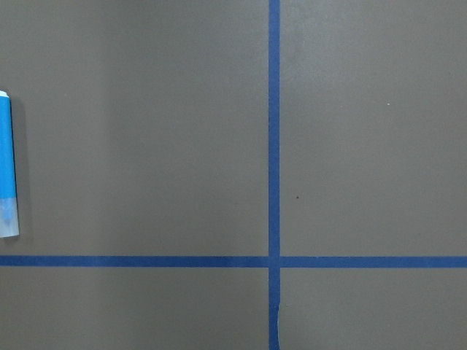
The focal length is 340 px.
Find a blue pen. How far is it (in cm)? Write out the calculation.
Position in the image: (6, 167)
Endpoints: (9, 98), (9, 237)
Size in the image = 237 − 98 = 139 px
Real size ≈ 12.7 cm
Depth = focal length × real size / size in the image = 340 × 12.7 / 139 = 31.1 cm
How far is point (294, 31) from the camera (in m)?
0.30
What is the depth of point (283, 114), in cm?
30.2
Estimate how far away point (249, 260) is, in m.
0.30
